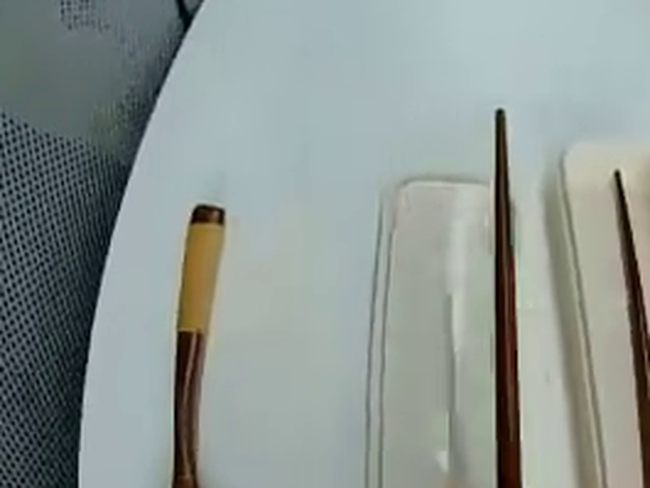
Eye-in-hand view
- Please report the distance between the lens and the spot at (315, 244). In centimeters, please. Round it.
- around 22 cm
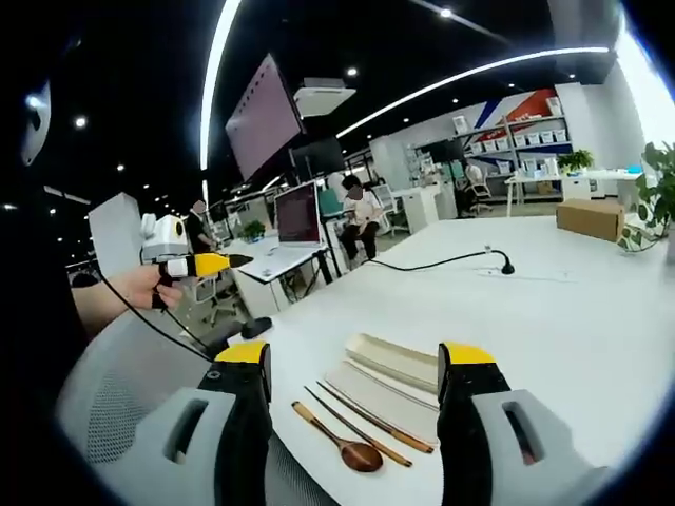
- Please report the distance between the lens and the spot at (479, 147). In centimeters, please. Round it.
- around 483 cm
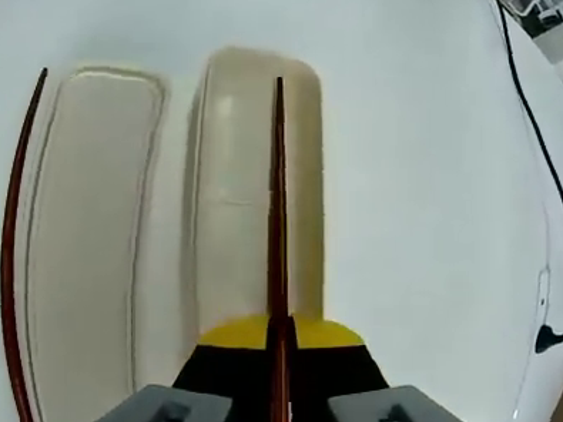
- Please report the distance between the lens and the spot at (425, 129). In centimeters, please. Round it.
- around 19 cm
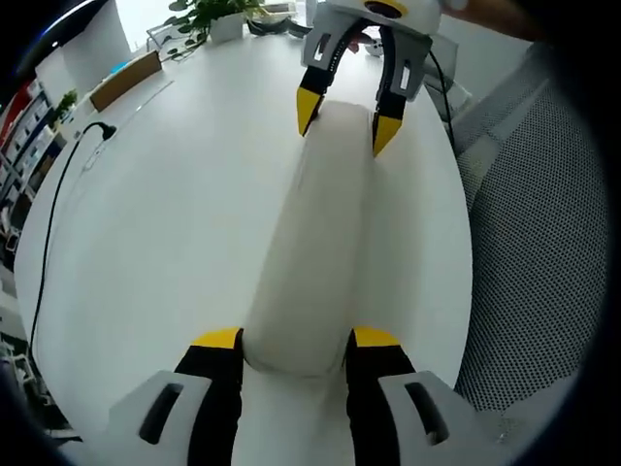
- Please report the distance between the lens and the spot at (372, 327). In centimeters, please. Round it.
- around 12 cm
